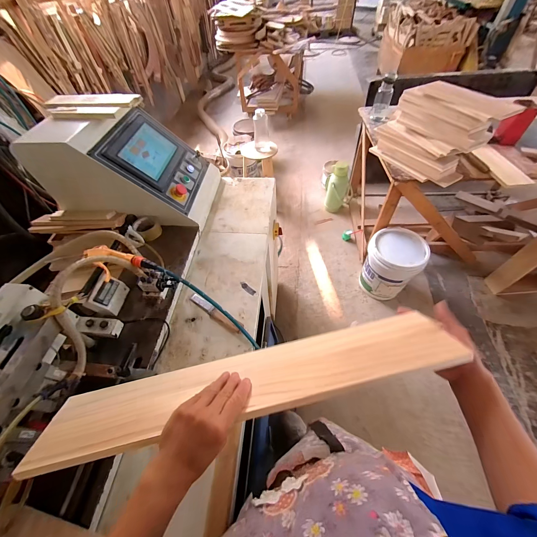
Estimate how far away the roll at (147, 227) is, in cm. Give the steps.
Endpoints: (138, 218), (158, 238)
Real size ≈ 9.8 cm
Size in pixels = √((158 − 138)² + (238 − 218)²) = 28 px
Focal length ≈ 240 px
Depth = focal length × real size ÷ size in pixels = 240 × 9.8 ÷ 28 = 84.0 cm
